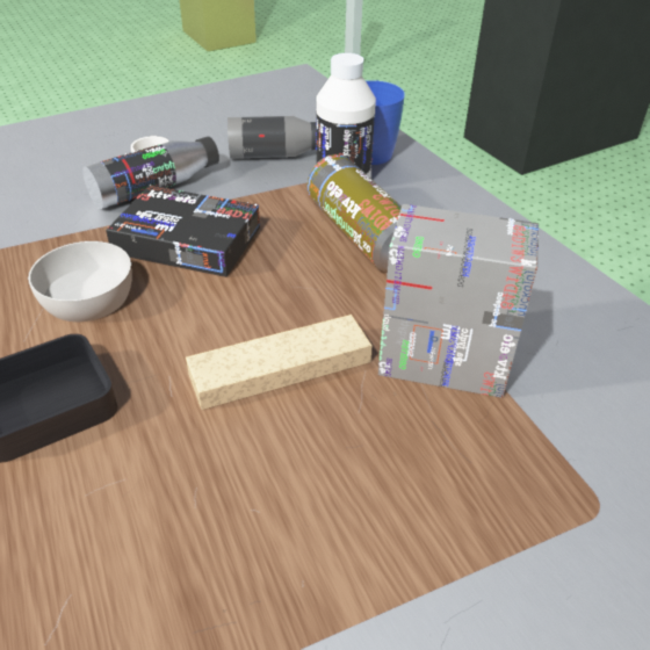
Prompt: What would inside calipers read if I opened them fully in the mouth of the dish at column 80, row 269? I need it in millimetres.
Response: 78 mm

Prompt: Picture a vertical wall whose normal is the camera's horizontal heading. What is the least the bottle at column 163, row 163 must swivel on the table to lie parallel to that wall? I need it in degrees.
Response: 37 deg

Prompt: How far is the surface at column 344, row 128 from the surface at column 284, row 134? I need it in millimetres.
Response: 93 mm

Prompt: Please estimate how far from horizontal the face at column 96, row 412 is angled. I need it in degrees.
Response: 90 deg

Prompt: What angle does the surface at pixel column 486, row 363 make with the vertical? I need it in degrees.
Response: 0 deg

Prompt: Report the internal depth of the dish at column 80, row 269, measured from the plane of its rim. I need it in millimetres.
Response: 24 mm

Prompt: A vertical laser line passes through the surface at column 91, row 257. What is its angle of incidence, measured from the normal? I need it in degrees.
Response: 77 deg

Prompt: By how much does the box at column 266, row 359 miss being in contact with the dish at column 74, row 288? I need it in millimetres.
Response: 95 mm

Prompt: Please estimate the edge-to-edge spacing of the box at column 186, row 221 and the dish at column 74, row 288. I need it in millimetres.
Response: 19 mm

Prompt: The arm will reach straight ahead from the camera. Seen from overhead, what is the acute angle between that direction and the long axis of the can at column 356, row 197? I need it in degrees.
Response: 28 deg

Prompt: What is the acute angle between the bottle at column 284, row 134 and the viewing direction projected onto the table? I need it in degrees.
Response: 85 deg

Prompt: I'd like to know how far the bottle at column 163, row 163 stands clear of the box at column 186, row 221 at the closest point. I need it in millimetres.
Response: 14 mm

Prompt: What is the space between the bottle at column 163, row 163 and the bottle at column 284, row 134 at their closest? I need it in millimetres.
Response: 17 mm

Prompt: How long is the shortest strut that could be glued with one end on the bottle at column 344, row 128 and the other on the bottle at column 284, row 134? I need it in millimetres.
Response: 15 mm

